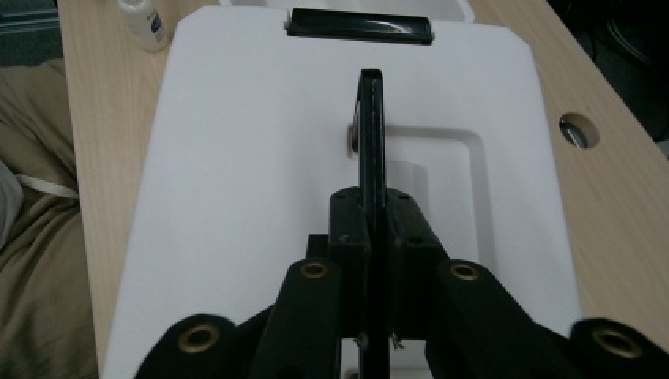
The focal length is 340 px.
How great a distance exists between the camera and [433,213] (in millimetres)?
137

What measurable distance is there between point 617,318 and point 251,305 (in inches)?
14.08

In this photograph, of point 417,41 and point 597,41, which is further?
point 597,41

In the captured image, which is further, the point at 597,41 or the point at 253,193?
the point at 597,41

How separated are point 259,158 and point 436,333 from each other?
0.298ft

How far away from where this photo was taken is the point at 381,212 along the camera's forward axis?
0.09 metres

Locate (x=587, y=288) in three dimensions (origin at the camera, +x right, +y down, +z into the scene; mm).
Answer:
(238, 93, 319)

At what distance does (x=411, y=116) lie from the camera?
0.492 feet

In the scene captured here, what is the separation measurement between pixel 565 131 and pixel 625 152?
0.211 ft

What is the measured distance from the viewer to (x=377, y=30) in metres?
0.16

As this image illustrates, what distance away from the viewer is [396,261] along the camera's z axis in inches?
2.95

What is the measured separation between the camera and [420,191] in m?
0.14

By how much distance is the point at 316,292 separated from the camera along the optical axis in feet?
0.21

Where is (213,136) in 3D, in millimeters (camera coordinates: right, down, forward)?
(-47, -21, 135)

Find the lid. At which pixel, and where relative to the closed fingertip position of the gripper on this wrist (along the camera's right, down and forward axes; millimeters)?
(237,158), offset (-46, -18, 20)

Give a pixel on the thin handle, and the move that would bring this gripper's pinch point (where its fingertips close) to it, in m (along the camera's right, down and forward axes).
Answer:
(360, 29), offset (0.003, -0.080, 0.045)

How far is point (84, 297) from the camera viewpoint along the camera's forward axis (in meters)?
0.34

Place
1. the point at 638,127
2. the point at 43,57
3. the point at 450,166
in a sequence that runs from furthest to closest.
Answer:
the point at 43,57, the point at 638,127, the point at 450,166

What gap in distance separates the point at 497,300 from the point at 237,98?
0.406 ft
